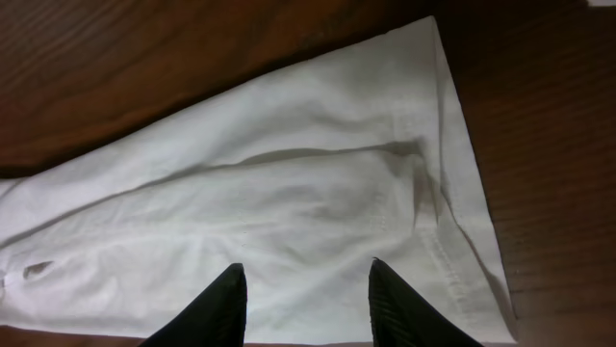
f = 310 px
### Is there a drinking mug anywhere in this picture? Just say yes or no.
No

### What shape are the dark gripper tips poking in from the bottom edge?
Tapered, with blunt rounded ends

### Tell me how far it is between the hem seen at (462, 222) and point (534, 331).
0.073m.

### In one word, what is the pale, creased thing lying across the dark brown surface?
Cloth

